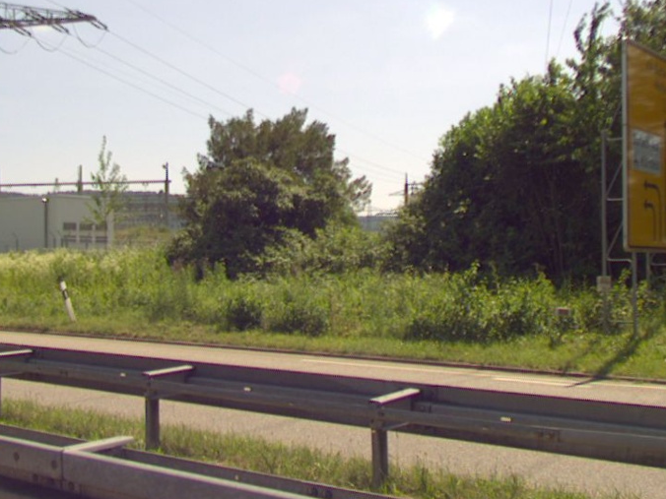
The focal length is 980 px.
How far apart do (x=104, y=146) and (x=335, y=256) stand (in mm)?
12366

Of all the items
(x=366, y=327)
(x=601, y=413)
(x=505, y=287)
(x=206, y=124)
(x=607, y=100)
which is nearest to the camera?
(x=601, y=413)

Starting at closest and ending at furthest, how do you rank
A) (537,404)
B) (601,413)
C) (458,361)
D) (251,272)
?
(601,413) < (537,404) < (458,361) < (251,272)

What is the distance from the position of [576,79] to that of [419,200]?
5954 millimetres

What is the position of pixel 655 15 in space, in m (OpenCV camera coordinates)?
(8.01, -5.74, 25.62)

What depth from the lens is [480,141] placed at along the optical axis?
26117 millimetres

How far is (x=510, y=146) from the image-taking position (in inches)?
991

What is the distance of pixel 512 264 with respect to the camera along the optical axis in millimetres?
25406

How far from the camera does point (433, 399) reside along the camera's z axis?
39.0ft

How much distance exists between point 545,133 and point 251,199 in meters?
9.13

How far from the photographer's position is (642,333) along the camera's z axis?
17.0m

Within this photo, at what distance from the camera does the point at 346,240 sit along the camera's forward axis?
95.8ft

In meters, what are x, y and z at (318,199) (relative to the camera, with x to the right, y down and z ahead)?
(-0.51, -1.60, 31.84)

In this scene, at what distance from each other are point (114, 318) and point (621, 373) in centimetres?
1228

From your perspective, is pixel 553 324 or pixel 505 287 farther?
pixel 505 287

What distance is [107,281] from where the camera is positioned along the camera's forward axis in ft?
96.4

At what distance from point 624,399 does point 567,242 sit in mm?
14375

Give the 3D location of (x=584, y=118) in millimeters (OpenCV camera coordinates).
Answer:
(6137, -3172, 25107)

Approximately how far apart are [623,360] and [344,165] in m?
21.5

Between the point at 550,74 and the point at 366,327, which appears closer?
the point at 366,327

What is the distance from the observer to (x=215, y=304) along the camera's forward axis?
22277 mm

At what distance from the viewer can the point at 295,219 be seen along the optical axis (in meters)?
31.9
